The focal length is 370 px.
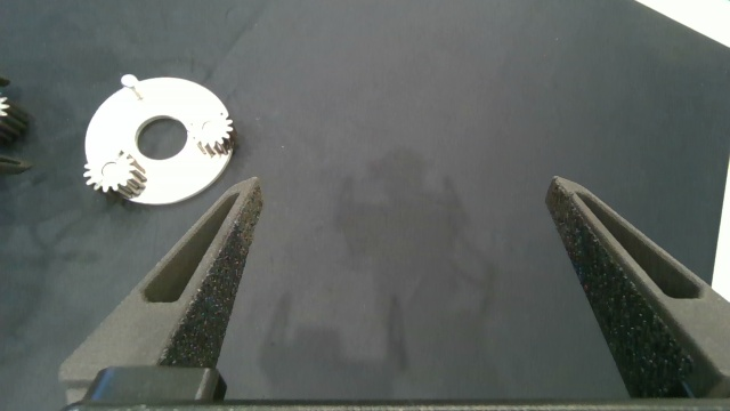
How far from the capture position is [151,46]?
407 mm

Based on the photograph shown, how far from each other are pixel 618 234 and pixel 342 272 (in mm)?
288

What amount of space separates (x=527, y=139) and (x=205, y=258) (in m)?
0.425

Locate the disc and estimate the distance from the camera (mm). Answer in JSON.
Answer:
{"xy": [171, 166], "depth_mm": 364}

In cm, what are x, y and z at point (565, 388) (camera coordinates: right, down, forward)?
(19.2, 18.0, 36.1)

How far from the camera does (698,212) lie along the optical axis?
441mm

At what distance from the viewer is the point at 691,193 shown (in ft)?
1.470

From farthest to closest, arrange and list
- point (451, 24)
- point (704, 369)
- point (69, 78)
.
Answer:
point (451, 24) → point (69, 78) → point (704, 369)

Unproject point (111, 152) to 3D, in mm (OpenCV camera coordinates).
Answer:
(-254, -53, 360)

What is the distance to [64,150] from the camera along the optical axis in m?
0.362

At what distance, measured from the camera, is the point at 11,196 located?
34.3 cm

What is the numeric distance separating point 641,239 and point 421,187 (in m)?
0.309

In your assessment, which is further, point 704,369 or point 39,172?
point 39,172

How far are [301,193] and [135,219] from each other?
0.159 meters

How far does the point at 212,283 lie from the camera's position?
87 millimetres

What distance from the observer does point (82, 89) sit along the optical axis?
0.382 meters

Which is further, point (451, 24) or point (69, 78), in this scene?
point (451, 24)

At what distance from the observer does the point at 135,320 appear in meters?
0.072
